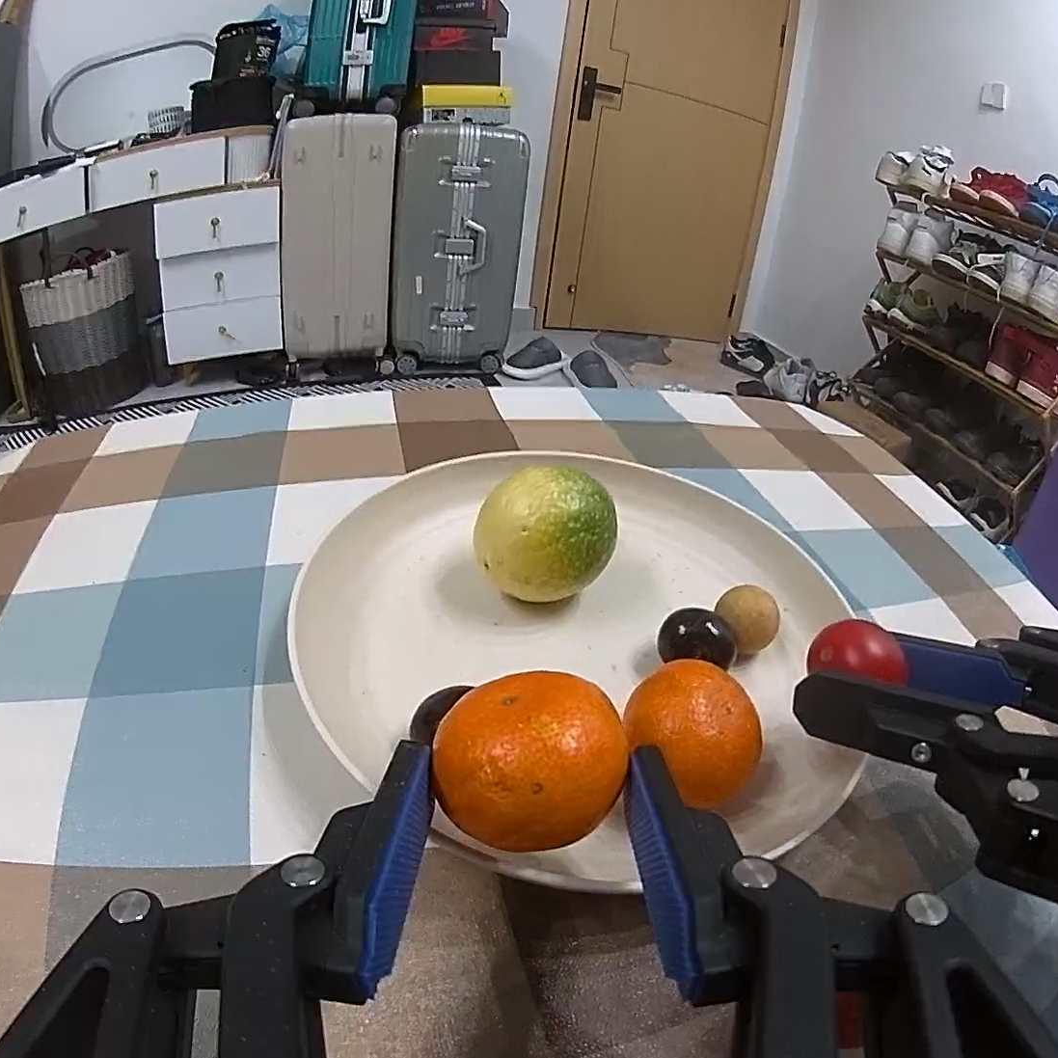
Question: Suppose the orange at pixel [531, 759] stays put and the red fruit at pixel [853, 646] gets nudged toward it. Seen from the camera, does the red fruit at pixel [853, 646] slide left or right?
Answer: Left

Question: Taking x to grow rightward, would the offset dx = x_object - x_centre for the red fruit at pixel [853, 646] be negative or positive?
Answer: Positive

